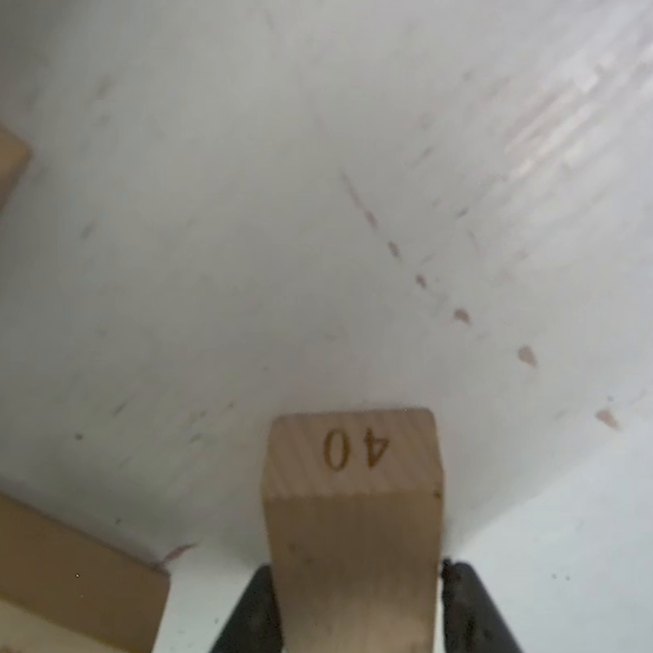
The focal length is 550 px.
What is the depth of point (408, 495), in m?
0.072
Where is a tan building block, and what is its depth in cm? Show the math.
Pixel: (350, 479)
Endpoints: (275, 594), (439, 585)
Size in the image = sqrt((439 - 275)^2 + (594 - 585)^2) = 164 px
True size: about 2.4 cm
Depth = focal length * true size / size in the image = 550 * 2.4 / 164 = 8.0 cm
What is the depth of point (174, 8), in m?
0.055
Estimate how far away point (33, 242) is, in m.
0.066
